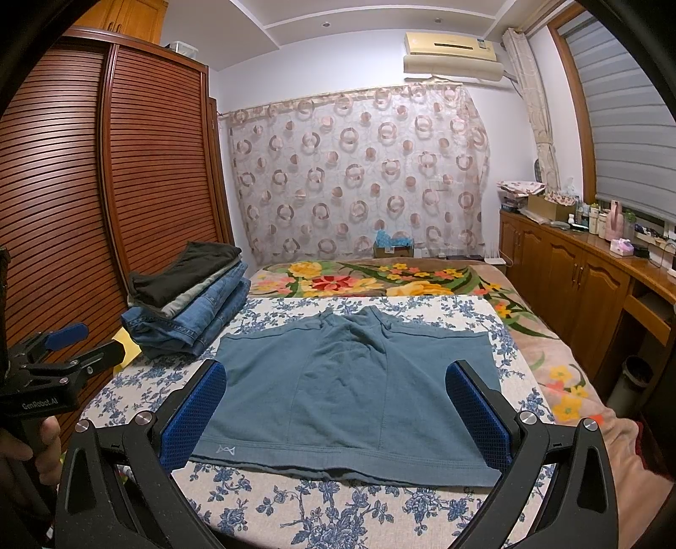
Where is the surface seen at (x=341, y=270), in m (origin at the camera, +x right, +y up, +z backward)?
(0.030, 0.098, -1.445)

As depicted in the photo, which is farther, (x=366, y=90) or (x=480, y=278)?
(x=366, y=90)

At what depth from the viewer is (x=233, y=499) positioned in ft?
0.53

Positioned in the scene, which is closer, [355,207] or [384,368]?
[384,368]

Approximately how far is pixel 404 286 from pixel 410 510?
1.10m

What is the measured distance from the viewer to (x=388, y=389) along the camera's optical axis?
0.955ft

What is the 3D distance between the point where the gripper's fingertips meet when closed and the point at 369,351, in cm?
23.9

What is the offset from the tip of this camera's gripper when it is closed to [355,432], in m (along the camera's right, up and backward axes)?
(0.018, -0.104, -0.107)

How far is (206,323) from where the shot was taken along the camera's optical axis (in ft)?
1.33

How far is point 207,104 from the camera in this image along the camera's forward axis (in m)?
1.08

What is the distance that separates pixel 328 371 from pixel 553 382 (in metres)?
0.61

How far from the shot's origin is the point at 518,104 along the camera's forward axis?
144.4 cm

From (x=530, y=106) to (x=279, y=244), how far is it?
8.173 ft

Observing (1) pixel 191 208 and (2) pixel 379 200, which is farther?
(2) pixel 379 200

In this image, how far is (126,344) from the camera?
1.370 feet

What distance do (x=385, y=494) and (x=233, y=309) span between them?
0.43 m

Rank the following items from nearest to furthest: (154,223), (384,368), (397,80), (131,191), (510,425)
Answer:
1. (510,425)
2. (384,368)
3. (131,191)
4. (154,223)
5. (397,80)

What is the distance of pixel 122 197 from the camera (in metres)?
0.68

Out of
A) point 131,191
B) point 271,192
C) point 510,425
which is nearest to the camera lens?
point 510,425

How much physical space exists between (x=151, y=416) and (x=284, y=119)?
236.7 cm

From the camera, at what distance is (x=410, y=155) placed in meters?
1.86

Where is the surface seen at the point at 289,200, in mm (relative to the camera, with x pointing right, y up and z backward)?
(-390, 748, -2162)

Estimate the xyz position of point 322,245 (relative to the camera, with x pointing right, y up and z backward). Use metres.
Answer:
(-0.117, 0.374, -2.270)

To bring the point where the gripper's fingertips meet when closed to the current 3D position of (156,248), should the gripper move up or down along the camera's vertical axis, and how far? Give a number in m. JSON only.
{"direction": "up", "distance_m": 0.200}

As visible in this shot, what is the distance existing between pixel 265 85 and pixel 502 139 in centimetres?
206.5

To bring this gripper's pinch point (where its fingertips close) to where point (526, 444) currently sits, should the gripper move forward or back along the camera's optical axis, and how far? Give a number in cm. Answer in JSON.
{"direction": "back", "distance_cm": 7.7}

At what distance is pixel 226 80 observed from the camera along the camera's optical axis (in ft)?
5.90
